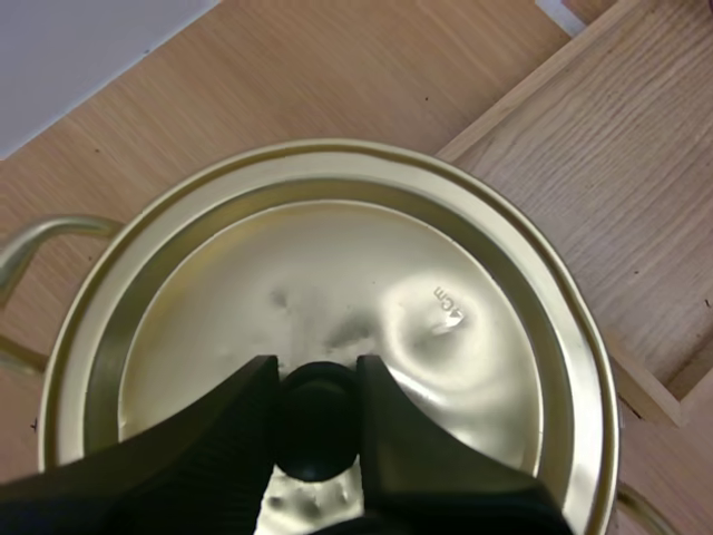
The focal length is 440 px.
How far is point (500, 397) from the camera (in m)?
0.14
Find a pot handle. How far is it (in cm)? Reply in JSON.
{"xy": [33, 239], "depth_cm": 12.2}
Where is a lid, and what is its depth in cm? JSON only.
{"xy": [335, 269], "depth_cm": 14.1}
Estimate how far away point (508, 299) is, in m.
0.14
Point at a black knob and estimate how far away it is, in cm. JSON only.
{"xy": [318, 428], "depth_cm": 11.6}
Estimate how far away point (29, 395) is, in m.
0.20
